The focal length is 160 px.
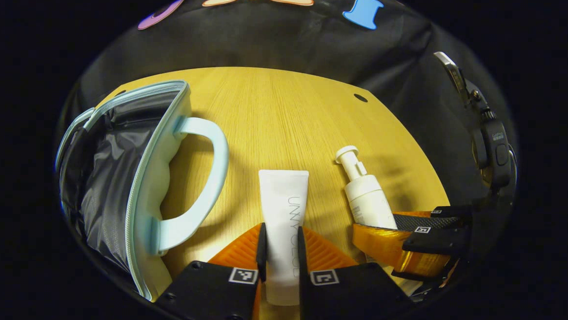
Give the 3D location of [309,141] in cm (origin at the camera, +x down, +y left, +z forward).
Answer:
(-3.2, -3.9, 24.0)

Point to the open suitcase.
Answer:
(119, 178)

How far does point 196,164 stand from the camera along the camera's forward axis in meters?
0.168

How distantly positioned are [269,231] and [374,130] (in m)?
0.335

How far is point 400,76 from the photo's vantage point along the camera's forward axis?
412mm

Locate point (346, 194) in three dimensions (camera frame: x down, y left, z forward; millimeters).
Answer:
(49, -80, 185)

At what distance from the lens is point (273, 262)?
0.346 ft

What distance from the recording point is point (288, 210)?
13.9 centimetres

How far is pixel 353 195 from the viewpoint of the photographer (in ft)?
0.553

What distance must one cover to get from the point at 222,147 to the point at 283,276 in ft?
0.441

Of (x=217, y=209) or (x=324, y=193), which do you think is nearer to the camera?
(x=217, y=209)

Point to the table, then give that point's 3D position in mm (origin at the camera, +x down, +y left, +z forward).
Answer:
(286, 114), at (-97, -5, 279)

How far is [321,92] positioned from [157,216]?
0.451 m

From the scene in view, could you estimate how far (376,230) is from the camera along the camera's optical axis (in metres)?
0.111

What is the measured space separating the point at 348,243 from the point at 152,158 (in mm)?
216

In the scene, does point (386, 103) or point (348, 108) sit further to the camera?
point (386, 103)

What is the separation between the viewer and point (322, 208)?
0.169m

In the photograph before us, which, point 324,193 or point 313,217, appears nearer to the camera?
point 313,217

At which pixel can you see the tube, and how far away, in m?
[283, 222], 0.133 m

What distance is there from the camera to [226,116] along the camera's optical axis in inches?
9.58
